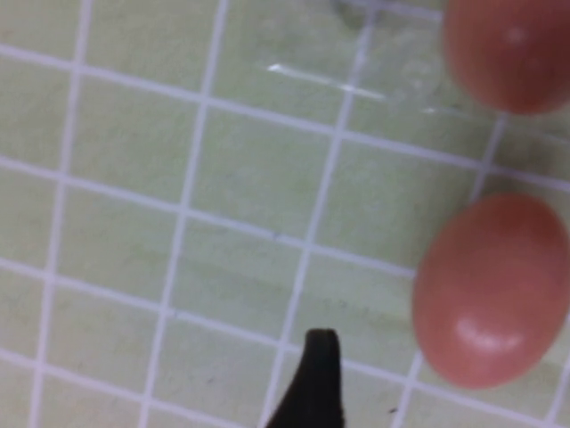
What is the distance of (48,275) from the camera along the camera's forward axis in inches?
8.64

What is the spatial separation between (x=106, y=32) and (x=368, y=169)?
10.4 cm

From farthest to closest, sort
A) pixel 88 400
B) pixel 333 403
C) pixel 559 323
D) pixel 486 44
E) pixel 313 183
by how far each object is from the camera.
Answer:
pixel 88 400
pixel 313 183
pixel 559 323
pixel 486 44
pixel 333 403

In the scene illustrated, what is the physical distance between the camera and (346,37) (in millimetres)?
178

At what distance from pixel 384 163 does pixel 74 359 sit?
0.150m

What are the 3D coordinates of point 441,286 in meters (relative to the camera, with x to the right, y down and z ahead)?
(0.045, 0.017, 0.155)

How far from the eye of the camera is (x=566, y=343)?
0.622ft

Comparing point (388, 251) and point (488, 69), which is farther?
point (388, 251)

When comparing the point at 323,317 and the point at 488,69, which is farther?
the point at 323,317

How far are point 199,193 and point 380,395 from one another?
102 millimetres

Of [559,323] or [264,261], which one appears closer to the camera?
[559,323]

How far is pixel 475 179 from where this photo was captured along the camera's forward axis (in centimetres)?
18.1

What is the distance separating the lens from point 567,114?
172 millimetres

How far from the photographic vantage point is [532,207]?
0.506ft

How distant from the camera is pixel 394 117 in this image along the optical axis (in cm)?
18.1

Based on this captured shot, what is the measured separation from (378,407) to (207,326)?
0.240 ft

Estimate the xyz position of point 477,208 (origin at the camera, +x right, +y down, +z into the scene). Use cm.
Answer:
(5.7, -0.5, 15.8)

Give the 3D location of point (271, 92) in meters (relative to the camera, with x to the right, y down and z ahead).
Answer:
(-0.004, -0.046, 0.186)

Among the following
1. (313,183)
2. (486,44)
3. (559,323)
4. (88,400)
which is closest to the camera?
(486,44)

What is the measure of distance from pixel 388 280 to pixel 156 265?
3.49 inches

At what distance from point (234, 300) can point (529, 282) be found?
0.105 m

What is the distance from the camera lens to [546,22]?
0.394 feet

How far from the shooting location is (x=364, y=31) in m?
0.176
